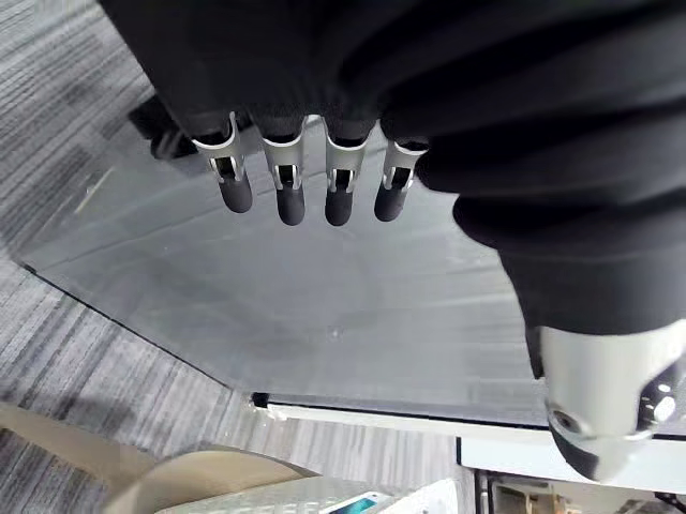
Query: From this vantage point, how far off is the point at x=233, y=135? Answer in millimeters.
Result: Somewhere near 110 mm.
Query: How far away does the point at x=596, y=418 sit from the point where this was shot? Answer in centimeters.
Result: Approximately 12.2 cm.
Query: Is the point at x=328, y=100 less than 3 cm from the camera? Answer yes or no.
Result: no
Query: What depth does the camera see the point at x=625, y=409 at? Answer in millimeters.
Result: I'd say 113 mm.
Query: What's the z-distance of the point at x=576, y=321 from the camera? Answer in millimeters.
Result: That's 85 mm.
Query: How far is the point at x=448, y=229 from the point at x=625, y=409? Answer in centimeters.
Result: Best guess: 16.5 cm.
